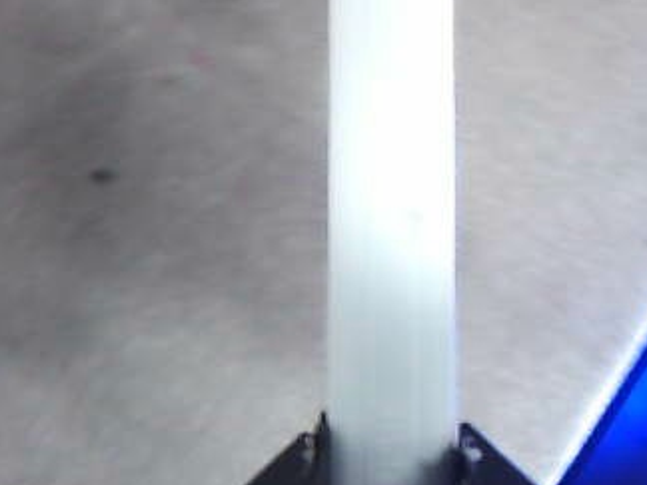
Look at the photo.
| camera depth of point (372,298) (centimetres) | 11.6 |
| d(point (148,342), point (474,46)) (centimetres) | 12.3 |
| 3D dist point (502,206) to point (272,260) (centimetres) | 6.6 |
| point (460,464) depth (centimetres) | 11.6 |
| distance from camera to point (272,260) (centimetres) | 25.6 |
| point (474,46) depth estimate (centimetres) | 25.3 |
